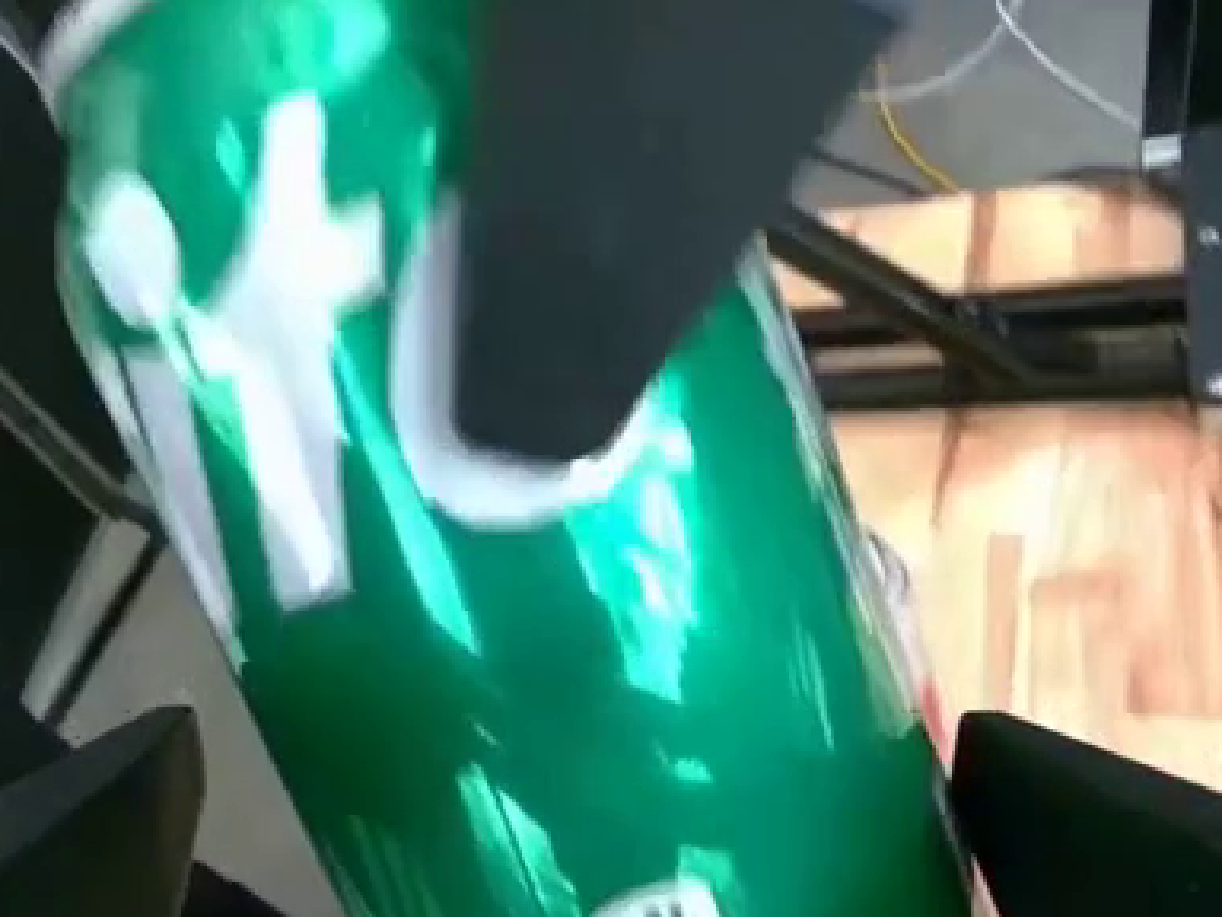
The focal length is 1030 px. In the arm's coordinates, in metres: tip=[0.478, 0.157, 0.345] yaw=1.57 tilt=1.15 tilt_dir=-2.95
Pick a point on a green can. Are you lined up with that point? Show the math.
Green can: pixel (561, 654)
Where the gripper would land if lowered vertically: (607, 746)
Gap right in the image ~ 0.006 m (measured parallel to the ground, though from here the point appears left of the landing spot)
Gap up in the image ~ -0.009 m (measured parallel to the ground, though from here the point appears above the landing spot)
Image right, in the arm's axes = (cos(yaw), sin(yaw)) = (cos(1.57), sin(1.57)) = (0.001, 1.000)
Image up, in the arm's axes = (-sin(yaw), cos(yaw)) = (-1.000, 0.001)
Move = gap right * image right + gap up * image up = 0.006 * (0.001, 1.000) + (-0.009) * (-1.000, 0.001) = (0.009, 0.006) m
Goal = tip + move = (0.478, 0.157) + (0.009, 0.006) = (0.487, 0.163) m
Length of the move = sqrt(0.009**2 + 0.006**2) = 0.011 m
Lined up (within 0.02 m)? 0.011 < 0.02, so yes
